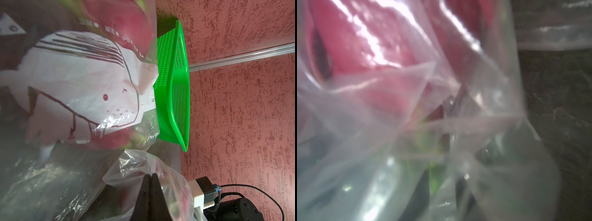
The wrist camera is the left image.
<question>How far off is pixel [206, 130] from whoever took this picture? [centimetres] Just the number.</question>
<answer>76.5</answer>
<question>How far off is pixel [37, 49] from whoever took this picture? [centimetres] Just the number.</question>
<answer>7.2</answer>
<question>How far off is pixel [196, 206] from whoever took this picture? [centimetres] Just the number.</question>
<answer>21.7</answer>
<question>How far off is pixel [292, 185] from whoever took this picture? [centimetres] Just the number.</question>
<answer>58.9</answer>
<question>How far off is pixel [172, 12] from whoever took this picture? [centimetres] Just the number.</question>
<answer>39.0</answer>
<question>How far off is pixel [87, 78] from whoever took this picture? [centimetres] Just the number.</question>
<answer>8.7</answer>
